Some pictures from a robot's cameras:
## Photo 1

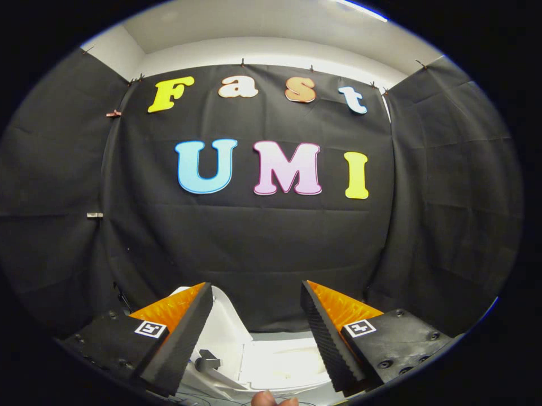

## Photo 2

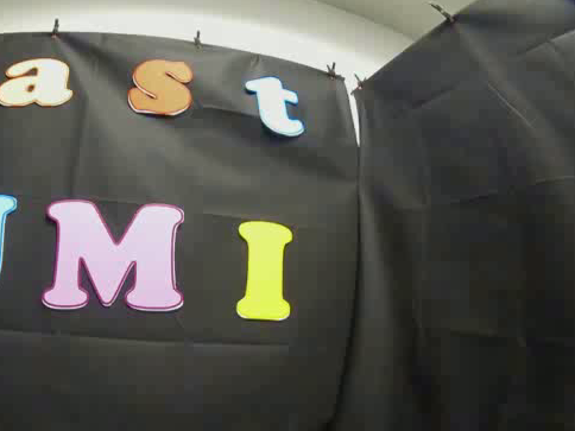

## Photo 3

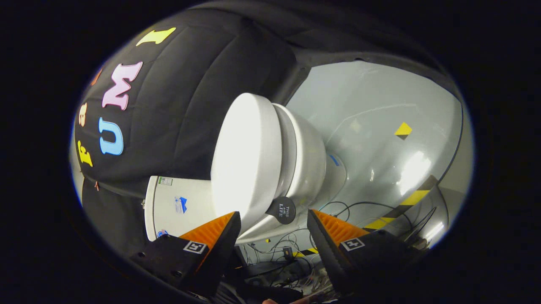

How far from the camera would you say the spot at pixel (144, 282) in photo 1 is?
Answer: I'd estimate 905 mm.
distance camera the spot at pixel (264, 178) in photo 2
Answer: 1280 mm, roughly.
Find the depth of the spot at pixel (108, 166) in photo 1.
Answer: Depth: 848 mm.
